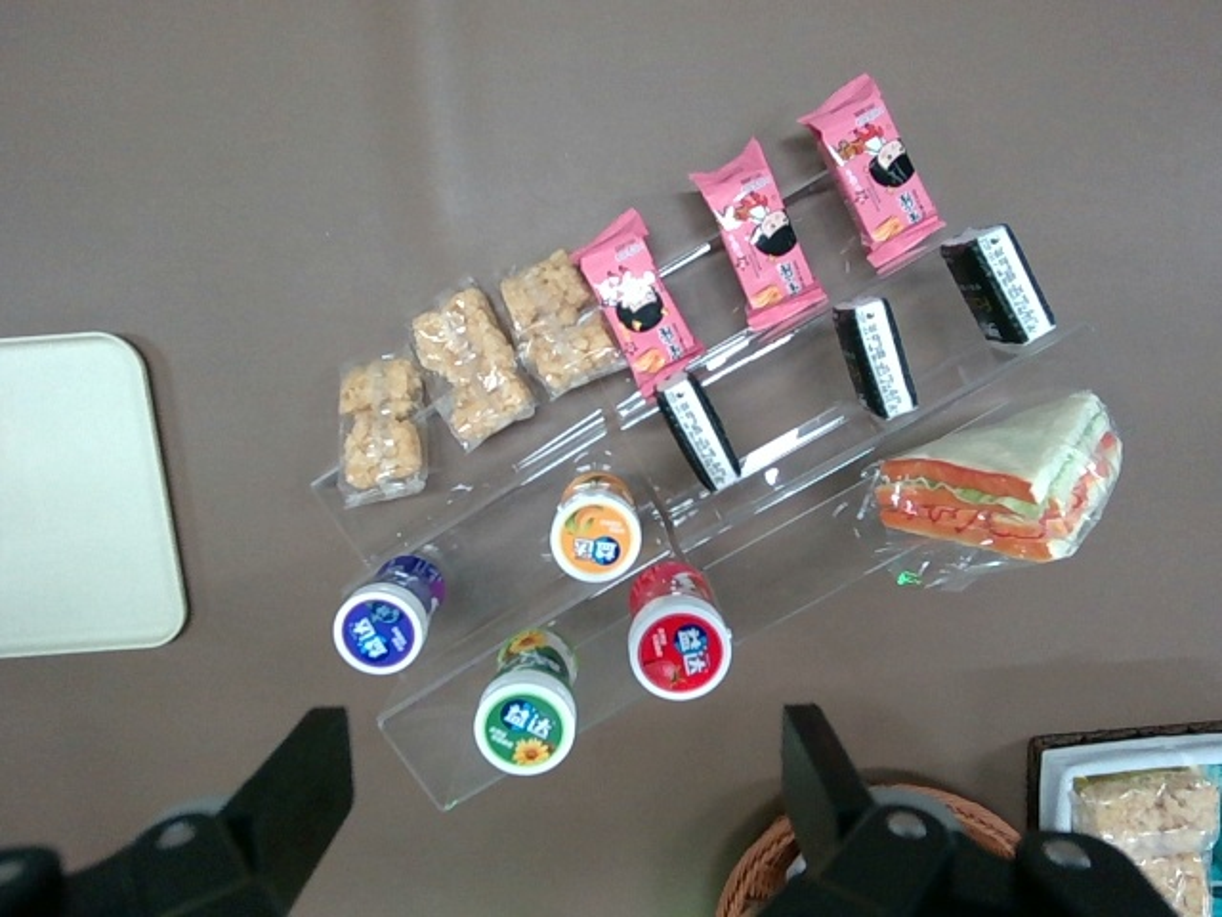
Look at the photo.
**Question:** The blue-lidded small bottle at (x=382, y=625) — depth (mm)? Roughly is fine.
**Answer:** 451 millimetres

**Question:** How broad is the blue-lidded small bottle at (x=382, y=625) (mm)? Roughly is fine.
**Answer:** 51 millimetres

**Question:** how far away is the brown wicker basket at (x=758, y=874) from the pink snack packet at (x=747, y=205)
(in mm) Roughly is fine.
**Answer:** 541 millimetres

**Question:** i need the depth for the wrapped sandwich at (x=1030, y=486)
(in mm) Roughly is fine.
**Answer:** 353 millimetres

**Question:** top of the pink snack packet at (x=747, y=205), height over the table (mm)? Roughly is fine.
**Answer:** 65 millimetres

